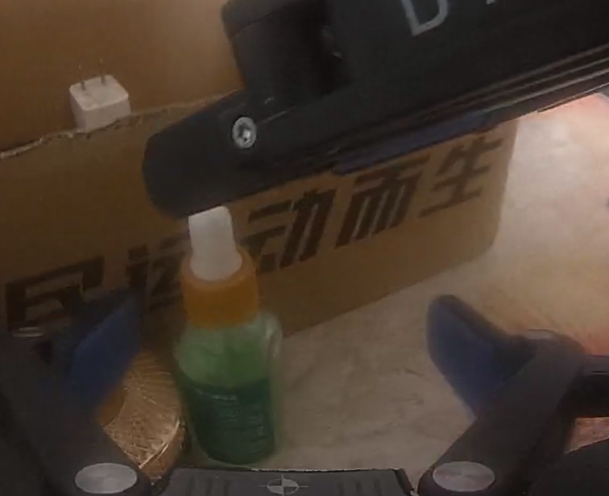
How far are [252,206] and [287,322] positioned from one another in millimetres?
62

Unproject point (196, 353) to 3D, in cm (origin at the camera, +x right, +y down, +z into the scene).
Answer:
(-3.0, 2.9, 16.4)

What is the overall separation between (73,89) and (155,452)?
240 millimetres

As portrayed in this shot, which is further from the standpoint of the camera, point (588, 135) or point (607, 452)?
point (588, 135)

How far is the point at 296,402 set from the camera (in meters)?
0.216

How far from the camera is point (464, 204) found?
244 mm

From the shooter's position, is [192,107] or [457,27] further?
[192,107]

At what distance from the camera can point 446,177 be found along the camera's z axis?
0.227 meters

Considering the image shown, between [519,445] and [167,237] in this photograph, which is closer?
[519,445]

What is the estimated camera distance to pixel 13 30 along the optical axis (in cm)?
30.3

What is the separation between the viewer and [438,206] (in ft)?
0.771

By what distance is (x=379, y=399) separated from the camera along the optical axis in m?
0.216

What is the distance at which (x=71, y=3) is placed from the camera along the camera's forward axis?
31.1 centimetres

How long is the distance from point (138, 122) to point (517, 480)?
0.127 metres

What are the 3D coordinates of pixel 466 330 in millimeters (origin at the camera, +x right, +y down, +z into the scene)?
(31, 16, 112)

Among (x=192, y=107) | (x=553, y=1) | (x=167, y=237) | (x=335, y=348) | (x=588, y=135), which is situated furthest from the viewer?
(x=588, y=135)

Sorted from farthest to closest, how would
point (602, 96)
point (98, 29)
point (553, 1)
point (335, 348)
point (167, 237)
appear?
point (602, 96), point (98, 29), point (335, 348), point (167, 237), point (553, 1)

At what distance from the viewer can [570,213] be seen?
0.983ft

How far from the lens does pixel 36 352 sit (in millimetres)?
94

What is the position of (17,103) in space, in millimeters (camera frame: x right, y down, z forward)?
(-173, -82, 327)

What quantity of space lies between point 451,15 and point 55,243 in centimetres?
14.1

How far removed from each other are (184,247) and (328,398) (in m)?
0.078

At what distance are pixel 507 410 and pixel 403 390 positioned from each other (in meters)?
0.144
